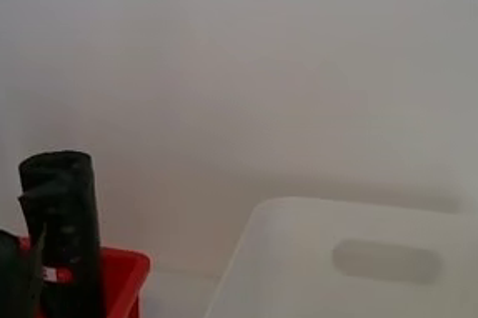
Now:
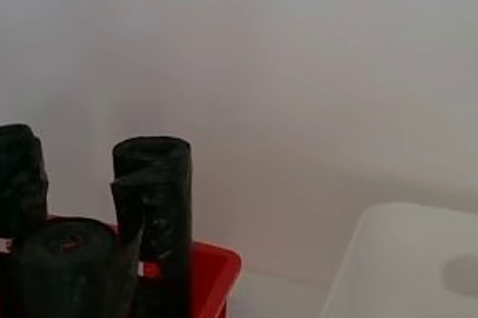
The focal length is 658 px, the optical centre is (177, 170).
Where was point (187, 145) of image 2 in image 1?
[88, 157]
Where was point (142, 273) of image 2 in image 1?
[54, 279]
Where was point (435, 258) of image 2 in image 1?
[322, 245]
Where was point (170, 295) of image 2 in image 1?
[83, 297]
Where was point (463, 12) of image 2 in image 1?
[332, 23]
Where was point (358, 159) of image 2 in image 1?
[253, 160]
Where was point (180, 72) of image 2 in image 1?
[84, 89]
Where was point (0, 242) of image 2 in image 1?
out of view
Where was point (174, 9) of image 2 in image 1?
[74, 31]
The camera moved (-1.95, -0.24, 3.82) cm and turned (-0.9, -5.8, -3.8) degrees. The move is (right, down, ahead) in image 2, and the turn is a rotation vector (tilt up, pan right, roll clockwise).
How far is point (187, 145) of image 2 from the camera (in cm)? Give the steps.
Match in image 1: (88, 157)
Lens distortion: small
With the camera's turn undone = (88, 157) rotated by (0.9, 5.8, 3.8) degrees = (156, 143)
Disparity in x = 156 - 187 = -31 px
Pixels from centre = 156 - 177 = -21 px
Depth = (focal length * move right - pixels from centre * move ahead) / disparity = (658 * (-1.95) - (-21) * 3.82) / (-31) = (-1283.1 - (-80.22)) / (-31) = -1202.88 / (-31) = 38.8 cm
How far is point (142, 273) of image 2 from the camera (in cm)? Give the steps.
Match in image 1: (54, 279)
Lens distortion: small
With the camera's turn undone = (54, 279) rotated by (0.9, 5.8, 3.8) degrees = (116, 261)
Disparity in x = 116 - 142 = -26 px
Pixels from centre = 116 - 177 = -61 px
Depth = (focal length * move right - pixels from centre * move ahead) / disparity = (658 * (-1.95) - (-61) * 3.82) / (-26) = (-1283.1 - (-233.02)) / (-26) = -1050.08 / (-26) = 40.4 cm
